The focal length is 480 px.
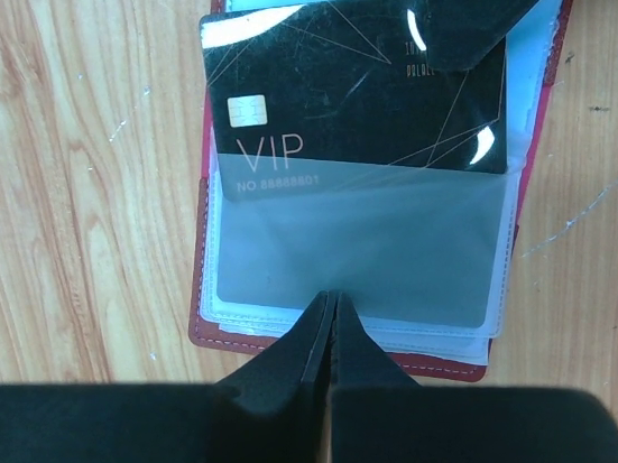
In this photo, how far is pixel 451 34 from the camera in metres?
0.122

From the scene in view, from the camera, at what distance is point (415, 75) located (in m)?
0.134

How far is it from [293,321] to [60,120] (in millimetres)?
98

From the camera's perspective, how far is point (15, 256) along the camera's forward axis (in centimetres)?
17.3

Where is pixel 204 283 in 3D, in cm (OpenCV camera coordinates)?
(-3.3, 1.7, 15.7)

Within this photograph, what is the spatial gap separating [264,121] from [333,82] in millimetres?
23

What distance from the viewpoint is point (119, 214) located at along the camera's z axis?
0.545ft

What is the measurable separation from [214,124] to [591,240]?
127mm

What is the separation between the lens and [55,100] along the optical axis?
0.521ft

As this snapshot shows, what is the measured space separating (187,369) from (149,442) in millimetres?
154

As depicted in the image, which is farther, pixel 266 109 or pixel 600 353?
pixel 600 353

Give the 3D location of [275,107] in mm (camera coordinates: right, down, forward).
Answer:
(-9, -36, 141)

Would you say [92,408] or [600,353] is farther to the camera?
[600,353]

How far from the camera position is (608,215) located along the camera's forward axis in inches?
5.92

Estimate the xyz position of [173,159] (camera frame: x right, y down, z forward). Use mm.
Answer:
(-43, -23, 160)

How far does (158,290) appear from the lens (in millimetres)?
172

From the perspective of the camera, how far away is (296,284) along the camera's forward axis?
0.498 feet

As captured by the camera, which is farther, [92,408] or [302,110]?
[302,110]

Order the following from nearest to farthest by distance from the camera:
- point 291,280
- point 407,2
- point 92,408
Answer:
point 92,408 < point 407,2 < point 291,280

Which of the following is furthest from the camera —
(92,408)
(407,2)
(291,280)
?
(291,280)

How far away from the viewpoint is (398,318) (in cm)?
15.0

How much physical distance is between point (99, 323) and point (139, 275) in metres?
0.024

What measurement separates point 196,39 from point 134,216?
2.38 inches
